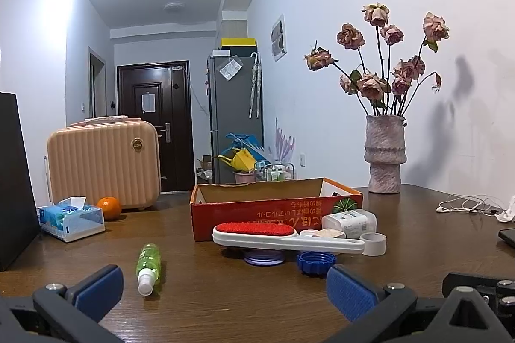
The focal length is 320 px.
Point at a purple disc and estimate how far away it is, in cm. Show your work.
Location: (264, 257)
Endpoints: (243, 257), (284, 259)
Size in pixels = √((284 − 243)² + (259 − 257)²) = 41 px
Real size ≈ 6.1 cm
Depth = focal length × real size / size in pixels = 320 × 6.1 / 41 = 47.6 cm
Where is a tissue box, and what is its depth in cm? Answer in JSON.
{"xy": [72, 222], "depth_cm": 58.0}
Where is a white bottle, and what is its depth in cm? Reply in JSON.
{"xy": [349, 223], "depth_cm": 50.8}
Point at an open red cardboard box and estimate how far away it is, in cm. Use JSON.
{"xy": [262, 209], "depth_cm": 56.3}
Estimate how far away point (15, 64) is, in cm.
249.4
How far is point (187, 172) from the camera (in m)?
5.093
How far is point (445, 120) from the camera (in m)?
0.814
